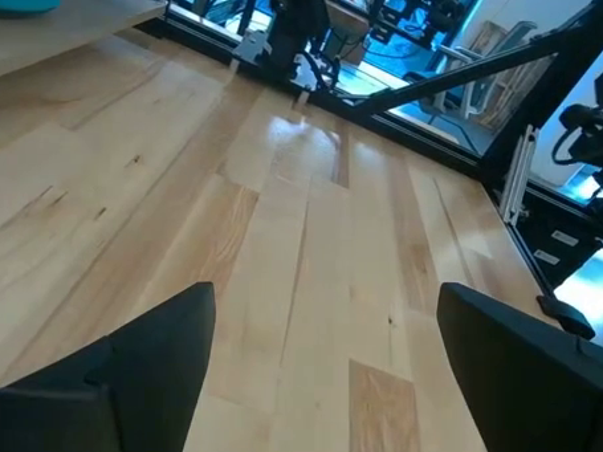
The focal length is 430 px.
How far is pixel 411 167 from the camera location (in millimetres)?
597

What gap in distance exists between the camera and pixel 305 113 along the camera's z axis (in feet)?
1.94

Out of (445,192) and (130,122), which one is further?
(445,192)

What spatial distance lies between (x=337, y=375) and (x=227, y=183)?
0.625ft

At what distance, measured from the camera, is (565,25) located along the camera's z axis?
552mm

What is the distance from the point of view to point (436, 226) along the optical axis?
48.2 cm

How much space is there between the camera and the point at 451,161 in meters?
0.67

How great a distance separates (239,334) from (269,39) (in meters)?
0.47

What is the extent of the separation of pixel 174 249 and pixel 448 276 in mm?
256

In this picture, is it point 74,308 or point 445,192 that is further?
point 445,192

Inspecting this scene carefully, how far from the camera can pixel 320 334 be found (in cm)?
27.7

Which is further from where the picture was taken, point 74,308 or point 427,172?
point 427,172

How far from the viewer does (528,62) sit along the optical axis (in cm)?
57.8

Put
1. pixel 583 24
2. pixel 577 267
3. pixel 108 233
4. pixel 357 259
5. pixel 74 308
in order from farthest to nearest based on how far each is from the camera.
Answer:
pixel 577 267 > pixel 583 24 > pixel 357 259 > pixel 108 233 > pixel 74 308

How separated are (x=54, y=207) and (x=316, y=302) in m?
0.18

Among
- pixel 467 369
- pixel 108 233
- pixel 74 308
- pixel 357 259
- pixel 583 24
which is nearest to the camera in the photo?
pixel 467 369

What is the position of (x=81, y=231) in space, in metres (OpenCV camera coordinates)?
(-0.135, 0.003, 0.259)

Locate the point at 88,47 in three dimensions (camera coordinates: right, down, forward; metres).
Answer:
(-0.234, -0.196, 0.464)

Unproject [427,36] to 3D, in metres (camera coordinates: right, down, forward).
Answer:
(0.613, -0.925, 2.094)

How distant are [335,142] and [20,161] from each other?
0.36 m

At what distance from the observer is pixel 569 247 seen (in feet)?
2.33

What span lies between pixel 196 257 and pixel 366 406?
5.50 inches

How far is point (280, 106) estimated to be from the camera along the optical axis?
56.7cm
